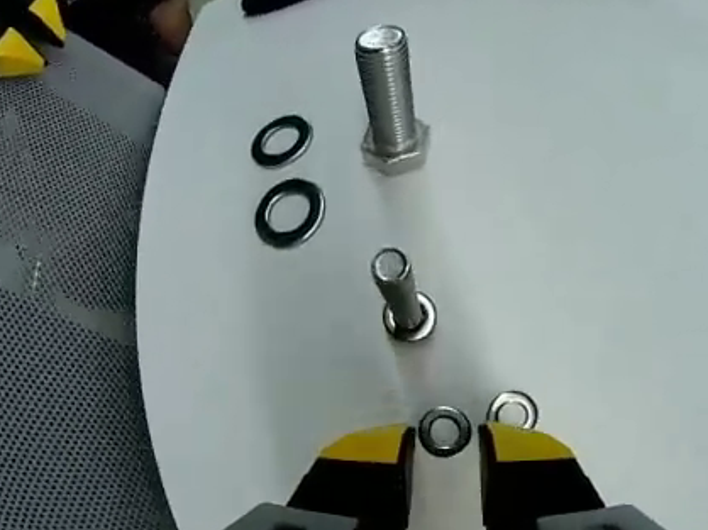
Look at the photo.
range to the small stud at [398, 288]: 8.3 centimetres
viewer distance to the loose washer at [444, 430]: 11.6 centimetres
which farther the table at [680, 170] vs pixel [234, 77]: pixel [234, 77]
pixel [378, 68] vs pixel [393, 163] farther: pixel [393, 163]
